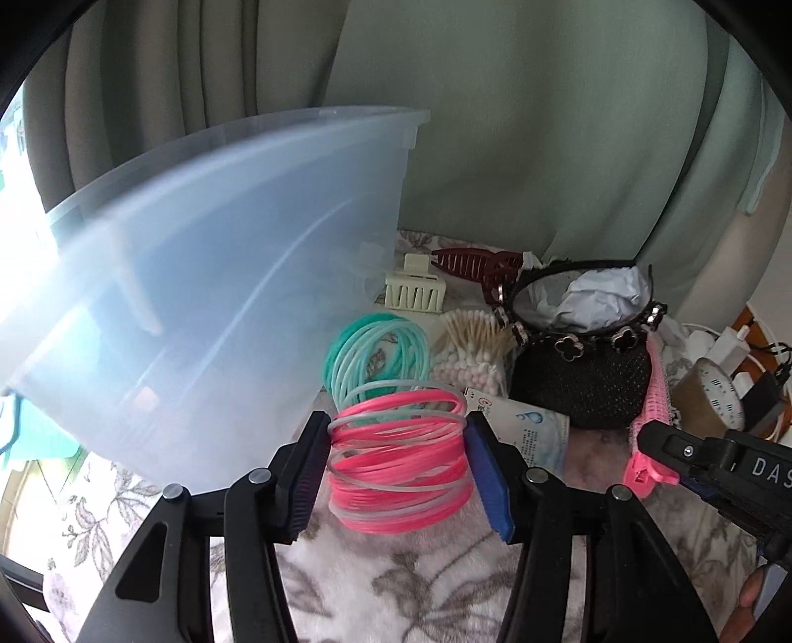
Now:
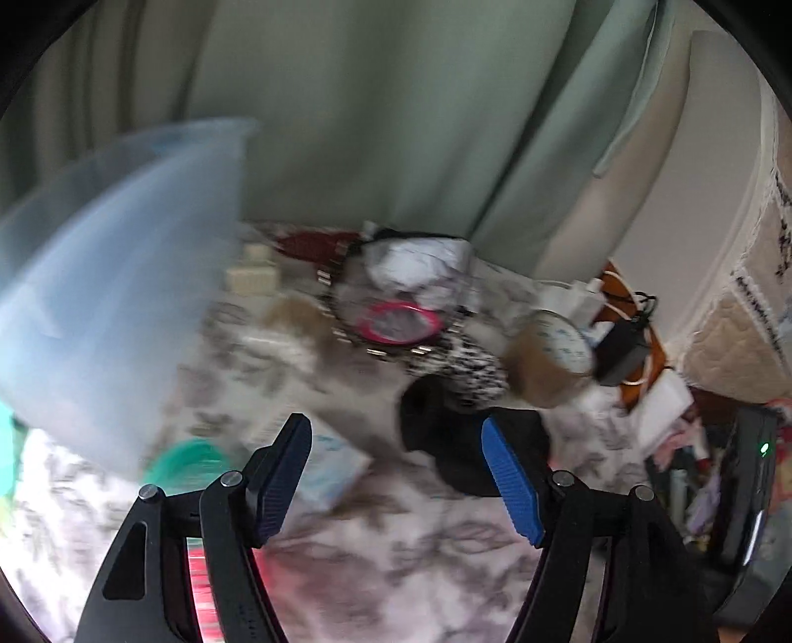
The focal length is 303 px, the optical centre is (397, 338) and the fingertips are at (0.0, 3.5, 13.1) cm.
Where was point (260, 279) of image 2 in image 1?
[422, 293]
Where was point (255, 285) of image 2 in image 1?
[416, 301]
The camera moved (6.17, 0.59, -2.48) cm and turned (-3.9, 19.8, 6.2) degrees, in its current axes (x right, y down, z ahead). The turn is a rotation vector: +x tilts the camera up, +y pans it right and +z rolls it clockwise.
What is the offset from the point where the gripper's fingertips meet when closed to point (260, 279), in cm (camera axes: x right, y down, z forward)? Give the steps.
In image 1: (422, 293)
Lens distortion: too large to triangulate
Depth ≈ 25.9 cm
Right of the camera ≈ -12.8 cm
Down from the camera ≈ -5.5 cm
Offset = (right, down, depth) - fingertips = (-12.8, -5.5, 25.9) - (0.0, 3.5, 13.1) = (-12.8, -9.0, 12.8) cm
Between the fingers? no
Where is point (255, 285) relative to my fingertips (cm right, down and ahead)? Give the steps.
In image 1: (416, 301)
Lens distortion: too large to triangulate
Depth ≈ 26.1 cm
Right of the camera ≈ -13.4 cm
Down from the camera ≈ -5.0 cm
Offset = (right, down, depth) - fingertips = (-13.4, -5.0, 26.1) - (0.0, 3.5, 13.1) = (-13.4, -8.5, 13.0) cm
Between the fingers? no
